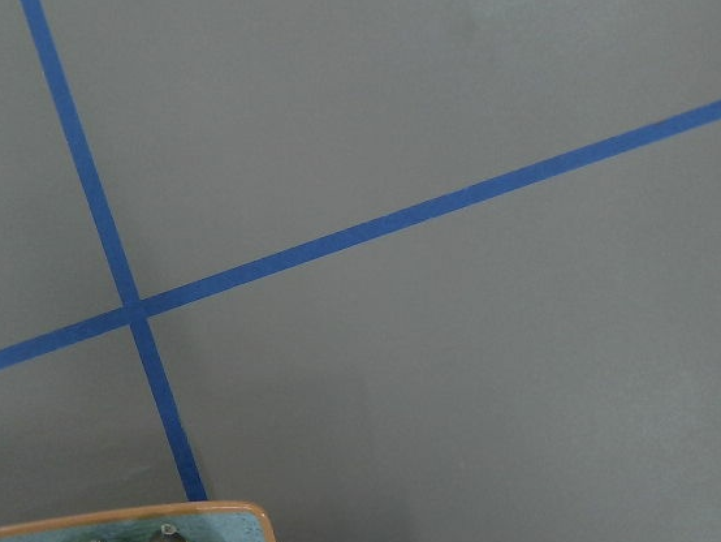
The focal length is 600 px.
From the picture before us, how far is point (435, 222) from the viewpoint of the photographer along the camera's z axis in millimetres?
334

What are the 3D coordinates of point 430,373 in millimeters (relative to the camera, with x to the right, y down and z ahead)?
(38, 56, 330)

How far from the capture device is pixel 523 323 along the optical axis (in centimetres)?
33.3

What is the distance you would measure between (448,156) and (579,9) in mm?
111

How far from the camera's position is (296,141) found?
0.333 meters

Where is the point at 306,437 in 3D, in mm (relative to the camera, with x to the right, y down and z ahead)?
(-29, 90, 326)

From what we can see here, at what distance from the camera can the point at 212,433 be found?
12.76 inches

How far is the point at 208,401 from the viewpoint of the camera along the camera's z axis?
32.5 centimetres

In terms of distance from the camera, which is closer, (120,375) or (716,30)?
(120,375)

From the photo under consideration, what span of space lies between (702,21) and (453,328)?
8.77 inches

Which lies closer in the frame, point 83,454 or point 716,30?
point 83,454

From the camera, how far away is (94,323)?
0.325 m

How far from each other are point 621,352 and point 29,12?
14.81 inches

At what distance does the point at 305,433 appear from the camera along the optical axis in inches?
12.83

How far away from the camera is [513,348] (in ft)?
1.089

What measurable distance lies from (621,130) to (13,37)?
34.0 centimetres

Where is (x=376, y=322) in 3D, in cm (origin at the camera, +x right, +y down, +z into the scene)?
(0.9, 2.8, 33.0)

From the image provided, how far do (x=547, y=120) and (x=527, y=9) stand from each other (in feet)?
0.207

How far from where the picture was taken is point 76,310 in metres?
0.325

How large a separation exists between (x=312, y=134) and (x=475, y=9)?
115 mm
